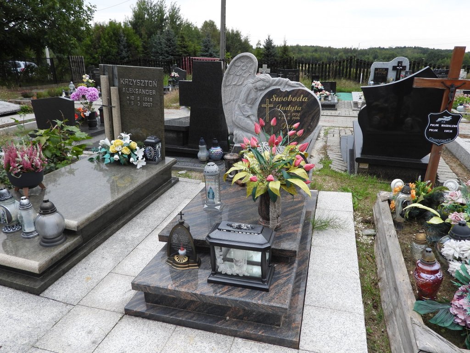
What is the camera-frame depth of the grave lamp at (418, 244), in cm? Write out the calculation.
Edge pixels: (424, 231), (412, 259)
True size across the line of sight ≈ 19.1 cm
Size in pixels = √((424 − 412)² + (259 − 231)²) = 30 px
Focal length ≈ 330 px
Distance = focal length × true size ÷ size in pixels = 330 × 19.1 ÷ 30 = 210.1 cm
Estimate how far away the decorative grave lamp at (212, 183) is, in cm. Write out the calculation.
Edge pixels: (212, 162), (212, 209)
True size across the line of sight ≈ 34.6 cm
Size in pixels = 209 − 162 = 47 px
Distance = focal length × true size ÷ size in pixels = 330 × 34.6 ÷ 47 = 242.9 cm
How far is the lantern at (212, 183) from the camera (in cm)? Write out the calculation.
Edge pixels: (212, 162), (213, 208)
True size across the line of sight ≈ 34.3 cm
Size in pixels = √((213 − 212)² + (208 − 162)²) = 46 px
Distance = focal length × true size ÷ size in pixels = 330 × 34.3 ÷ 46 = 246.1 cm
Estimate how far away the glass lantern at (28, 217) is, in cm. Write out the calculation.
Edge pixels: (25, 196), (28, 238)
True size across the line of sight ≈ 30.5 cm
Size in pixels = √((28 − 25)² + (238 − 196)²) = 42 px
Distance = focal length × true size ÷ size in pixels = 330 × 30.5 ÷ 42 = 239.6 cm
